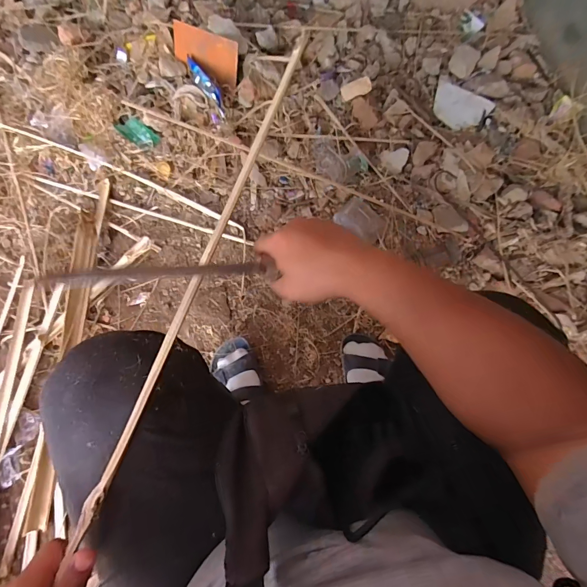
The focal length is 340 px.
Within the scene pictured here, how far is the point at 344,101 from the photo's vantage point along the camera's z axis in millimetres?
928

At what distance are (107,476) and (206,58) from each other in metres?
1.01

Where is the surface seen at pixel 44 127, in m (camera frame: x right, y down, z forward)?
(-0.667, -0.444, 0.907)

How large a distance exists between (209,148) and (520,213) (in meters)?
0.80

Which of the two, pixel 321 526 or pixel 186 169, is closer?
pixel 321 526

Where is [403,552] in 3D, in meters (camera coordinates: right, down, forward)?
(0.085, 0.200, 0.262)

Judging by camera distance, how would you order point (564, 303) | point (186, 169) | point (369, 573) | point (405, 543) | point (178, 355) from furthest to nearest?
point (186, 169), point (564, 303), point (178, 355), point (405, 543), point (369, 573)

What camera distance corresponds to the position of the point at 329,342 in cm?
79.6

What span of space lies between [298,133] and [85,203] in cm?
59.7

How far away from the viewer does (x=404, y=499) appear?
331 millimetres

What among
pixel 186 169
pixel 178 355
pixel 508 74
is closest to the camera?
pixel 178 355

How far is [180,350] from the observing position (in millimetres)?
407

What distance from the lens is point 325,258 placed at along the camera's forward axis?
327 mm

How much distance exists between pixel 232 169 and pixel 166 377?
2.253 ft

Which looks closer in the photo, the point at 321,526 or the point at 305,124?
the point at 321,526

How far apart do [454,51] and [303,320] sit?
95.0cm

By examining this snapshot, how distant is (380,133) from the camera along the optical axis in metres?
0.93

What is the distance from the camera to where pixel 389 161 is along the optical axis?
0.90 m

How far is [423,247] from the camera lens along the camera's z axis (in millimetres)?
841

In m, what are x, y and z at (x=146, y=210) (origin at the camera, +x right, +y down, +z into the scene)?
(-0.389, -0.220, 0.900)

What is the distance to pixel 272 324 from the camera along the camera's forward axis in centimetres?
81.0

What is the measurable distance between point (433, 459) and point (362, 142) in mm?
821

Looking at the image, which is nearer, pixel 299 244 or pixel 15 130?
pixel 299 244
